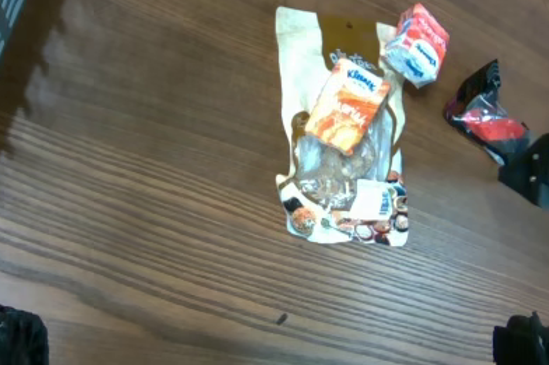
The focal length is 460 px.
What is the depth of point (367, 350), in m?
0.48
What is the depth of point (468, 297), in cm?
51.9
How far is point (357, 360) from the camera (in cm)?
47.2
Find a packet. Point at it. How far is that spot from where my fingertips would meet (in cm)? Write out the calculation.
Where the fingertips would meet: pixel (270, 342), depth ≈ 9.5 cm
Packet: pixel (343, 193), depth ≈ 43.4 cm
Ahead = object depth - fingertip depth = 43.4 - 9.5 = 33.9 cm
Right of the fingertips ≈ 6.7 cm
Down from the fingertips ≈ -2.2 cm
Total distance = √(ahead² + right² + down²) = √(33.9² + 6.7² + (-2.2)²) = 34.6 cm
